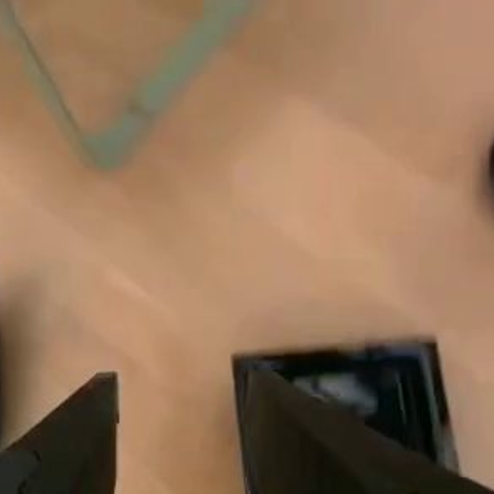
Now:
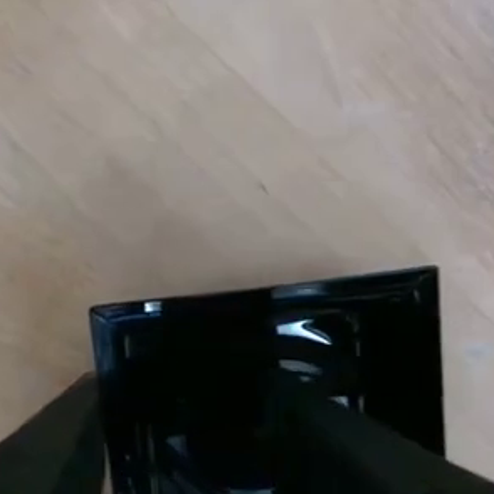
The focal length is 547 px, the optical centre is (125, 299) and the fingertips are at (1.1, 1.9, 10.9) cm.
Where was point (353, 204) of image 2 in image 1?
[372, 305]
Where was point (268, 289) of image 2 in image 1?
[334, 346]
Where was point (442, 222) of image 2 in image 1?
[429, 312]
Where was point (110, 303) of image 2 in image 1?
[246, 351]
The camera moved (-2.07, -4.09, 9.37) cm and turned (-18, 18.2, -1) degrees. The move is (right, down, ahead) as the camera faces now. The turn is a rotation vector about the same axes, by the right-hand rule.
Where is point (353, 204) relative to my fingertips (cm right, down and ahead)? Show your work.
Match in image 1: (372, 305)
Lens distortion: small
Corrected for the turn = (372, 305) rotated by (18, -18.2, 1) degrees = (190, 136)
Disparity in x = 190 - 353 = -163 px
Pixels from centre = 190 - 125 = 65 px
Depth = (focal length * move right - pixels from centre * move ahead) / disparity = (547 * (-2.07) - 65 * 9.37) / (-163) = (-1132.29 - 609.05) / (-163) = -1741.34 / (-163) = 10.7 cm
Right of the camera = (x - centre x) * depth / focal length = (353 - 125) * 10.7 / 547 = 4.5 cm
Down from the camera = (y - centre y) * depth / focal length = (204 - 299) * 10.7 / 547 = -1.9 cm
From the fingertips = (right, down, depth) - fingertips = (4.5, -1.9, 10.7) - (1.1, 1.9, 10.9) = (3.4, -3.8, -0.2) cm
Between the fingers? no
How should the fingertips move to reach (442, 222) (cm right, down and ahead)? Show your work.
Match in image 1: (429, 312)
Lens distortion: small
Corrected for the turn = (429, 312) rotated by (18, -18.2, 1) degrees = (237, 146)
Disparity in x = 237 - 442 = -205 px
Pixels from centre = 237 - 125 = 112 px
Depth = (focal length * move right - pixels from centre * move ahead) / disparity = (547 * (-2.07) - 112 * 9.37) / (-205) = (-1132.29 - 1049.44) / (-205) = -2181.73 / (-205) = 10.6 cm
Right of the camera = (x - centre x) * depth / focal length = (442 - 125) * 10.6 / 547 = 6.1 cm
Down from the camera = (y - centre y) * depth / focal length = (222 - 299) * 10.6 / 547 = -1.5 cm
From the fingertips = (right, down, depth) - fingertips = (6.1, -1.5, 10.6) - (1.1, 1.9, 10.9) = (5.0, -3.4, -0.3) cm
Between the fingers? no
